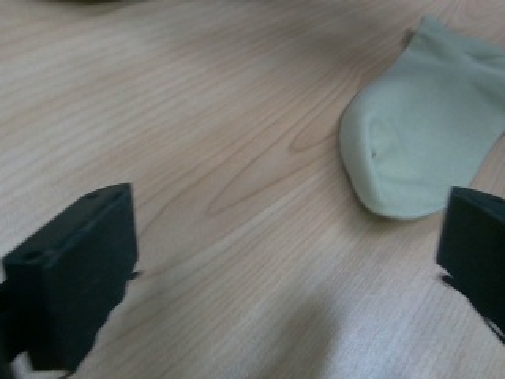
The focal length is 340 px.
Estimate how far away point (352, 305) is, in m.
0.121
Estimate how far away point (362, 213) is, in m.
0.144
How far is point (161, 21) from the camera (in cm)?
18.2
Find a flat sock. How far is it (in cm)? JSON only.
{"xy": [433, 149], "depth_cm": 17.4}
